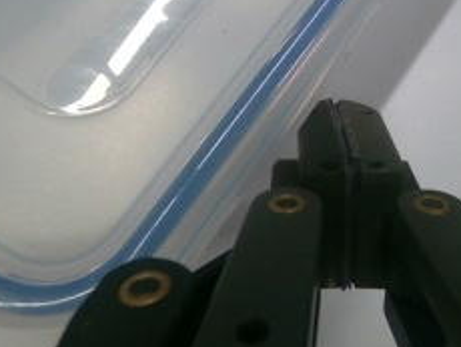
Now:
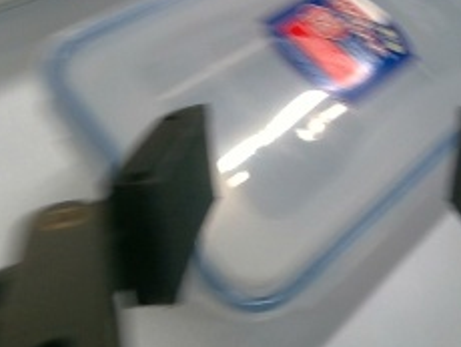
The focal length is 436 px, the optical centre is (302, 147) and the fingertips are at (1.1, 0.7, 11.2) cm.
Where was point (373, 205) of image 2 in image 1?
[279, 43]
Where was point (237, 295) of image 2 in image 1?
[9, 290]
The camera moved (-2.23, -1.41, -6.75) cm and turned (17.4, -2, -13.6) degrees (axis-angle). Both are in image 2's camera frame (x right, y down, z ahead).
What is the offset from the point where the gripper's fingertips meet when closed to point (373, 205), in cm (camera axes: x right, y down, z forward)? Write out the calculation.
Match in image 1: (279, 43)
Lens distortion: small
With the camera's turn undone = (279, 43) rotated by (-17.4, 2, 13.6) degrees = (304, 176)
Shift in x = 304 - 373 = -69 px
Pixels from centre = 304 - 302 = 2 px
Depth = (focal length * move right - pixels from centre * move ahead) / shift = (436 * (-2.23) - 2 * (-6.75)) / (-69) = (-972.28 - (-13.5)) / (-69) = -958.78 / (-69) = 13.9 cm
Right of the camera = (x - centre x) * depth / focal length = (373 - 302) * 13.9 / 436 = 2.3 cm
Down from the camera = (y - centre y) * depth / focal length = (205 - 147) * 13.9 / 436 = 1.8 cm
Offset = (right, down, depth) - fingertips = (2.3, 1.8, 13.9) - (1.1, 0.7, 11.2) = (1.2, 1.1, 2.7) cm
Between the fingers? no
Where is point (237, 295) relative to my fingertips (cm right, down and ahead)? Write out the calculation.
Match in image 1: (9, 290)
Lens distortion: small
With the camera's turn undone = (9, 290) rotated by (-17.4, 2, 13.6) degrees = (-51, 365)
Shift in x = -51 - 237 = -288 px
Pixels from centre = -51 - 302 = -353 px
Depth = (focal length * move right - pixels from centre * move ahead) / shift = (436 * (-2.23) - (-353) * (-6.75)) / (-288) = (-972.28 - 2382.75) / (-288) = -3355.03 / (-288) = 11.6 cm
Right of the camera = (x - centre x) * depth / focal length = (237 - 302) * 11.6 / 436 = -1.7 cm
Down from the camera = (y - centre y) * depth / focal length = (295 - 147) * 11.6 / 436 = 3.9 cm
Offset = (right, down, depth) - fingertips = (-1.7, 3.9, 11.6) - (1.1, 0.7, 11.2) = (-2.8, 3.2, 0.4) cm
Between the fingers? no
